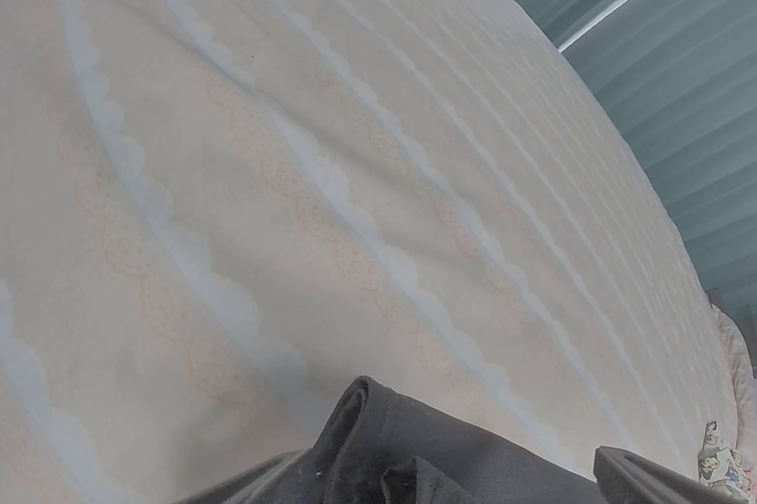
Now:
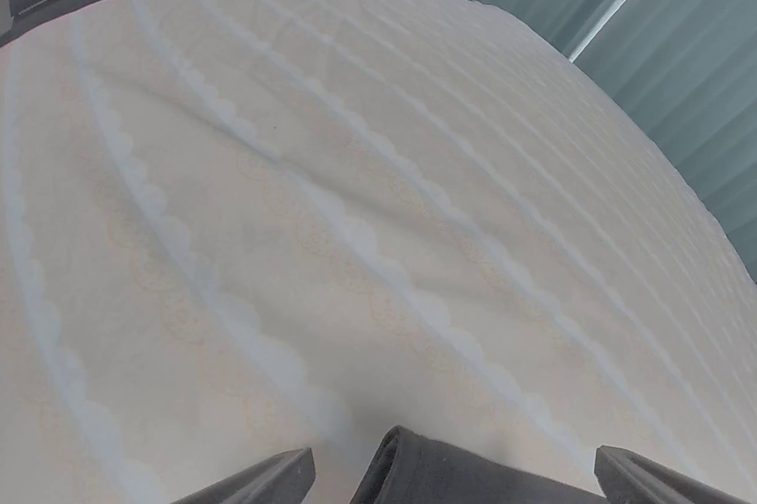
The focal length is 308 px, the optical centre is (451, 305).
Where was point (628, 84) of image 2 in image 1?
[611, 83]
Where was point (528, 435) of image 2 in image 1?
[488, 406]
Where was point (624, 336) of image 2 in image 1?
[584, 320]
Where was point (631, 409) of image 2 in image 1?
[585, 391]
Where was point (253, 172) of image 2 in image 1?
[223, 99]
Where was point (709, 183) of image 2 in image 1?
[674, 191]
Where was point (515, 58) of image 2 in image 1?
[506, 36]
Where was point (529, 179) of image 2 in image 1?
[508, 153]
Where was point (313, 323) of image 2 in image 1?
[271, 265]
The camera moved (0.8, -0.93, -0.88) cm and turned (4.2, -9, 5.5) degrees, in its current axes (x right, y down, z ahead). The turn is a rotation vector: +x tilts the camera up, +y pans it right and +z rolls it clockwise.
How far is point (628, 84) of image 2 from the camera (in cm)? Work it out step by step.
Match in image 1: (611, 83)
Lens distortion: too large to triangulate
Depth ≈ 99.2 cm
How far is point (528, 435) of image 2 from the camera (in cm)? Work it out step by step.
Match in image 1: (488, 406)
Lens distortion: too large to triangulate
Depth ≈ 16.7 cm
